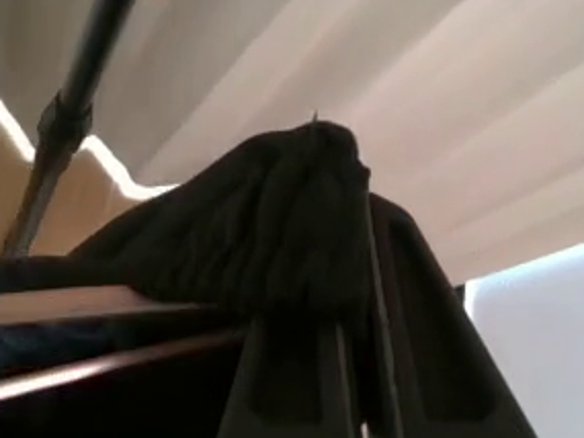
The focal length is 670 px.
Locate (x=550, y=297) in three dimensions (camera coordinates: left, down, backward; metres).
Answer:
(-0.498, 0.152, -1.254)

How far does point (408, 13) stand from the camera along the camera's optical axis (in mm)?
809

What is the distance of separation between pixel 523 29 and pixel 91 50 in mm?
566

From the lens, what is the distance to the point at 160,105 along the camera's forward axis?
1.069 m

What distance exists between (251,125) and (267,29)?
0.711 feet

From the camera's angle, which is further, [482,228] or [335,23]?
[482,228]

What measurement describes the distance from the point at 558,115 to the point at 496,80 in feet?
0.361

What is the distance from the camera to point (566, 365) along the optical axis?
118.6 centimetres

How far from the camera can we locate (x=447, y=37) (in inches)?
32.84

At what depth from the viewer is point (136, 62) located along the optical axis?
3.264 ft

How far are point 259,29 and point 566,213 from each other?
61.7 cm

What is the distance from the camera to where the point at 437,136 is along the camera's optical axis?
100.4cm

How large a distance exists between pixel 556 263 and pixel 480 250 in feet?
0.471

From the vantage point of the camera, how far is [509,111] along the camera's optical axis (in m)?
0.929

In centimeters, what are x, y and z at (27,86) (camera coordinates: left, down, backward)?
(43.7, -21.9, -109.1)

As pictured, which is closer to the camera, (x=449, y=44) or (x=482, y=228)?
(x=449, y=44)

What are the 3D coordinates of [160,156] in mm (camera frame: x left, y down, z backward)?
(238, -114, -1202)

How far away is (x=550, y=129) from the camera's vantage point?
0.948m

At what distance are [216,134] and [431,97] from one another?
36.8cm

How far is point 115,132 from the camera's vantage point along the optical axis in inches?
45.86
